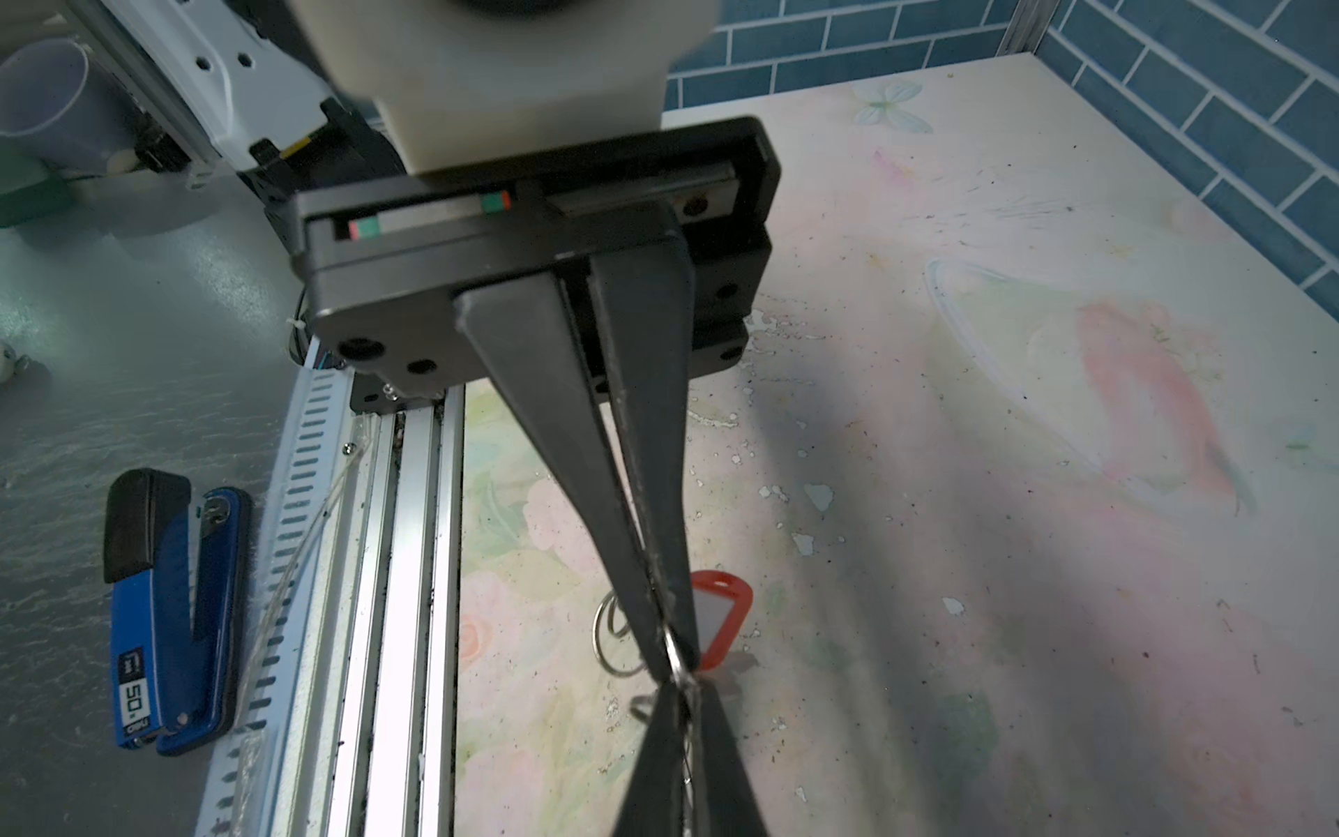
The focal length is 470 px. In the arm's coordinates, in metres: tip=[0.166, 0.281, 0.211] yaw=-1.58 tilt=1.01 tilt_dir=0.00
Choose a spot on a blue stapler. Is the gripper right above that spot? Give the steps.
Blue stapler: pixel (174, 637)
Going straight down, the gripper lands at: (684, 729)
Gap right in the picture ≈ -0.294 m
Gap up in the picture ≈ 0.040 m
Picture right, in the arm's axes = (cos(yaw), sin(yaw)) = (cos(-1.58), sin(-1.58)) = (-0.009, -1.000)
Picture up, in the arm's axes = (-sin(yaw), cos(yaw)) = (1.000, -0.009)
Move = gap right × picture right + gap up × picture up = -0.294 × (-0.009, -1.000) + 0.040 × (1.000, -0.009) = (0.043, 0.294) m
New position = tip + move = (0.166, 0.281) + (0.043, 0.294) = (0.209, 0.575) m
Distance to move = √(0.043² + 0.294²) = 0.297 m
Lined up (within 0.02 m)? 0.297 ≥ 0.02, so no
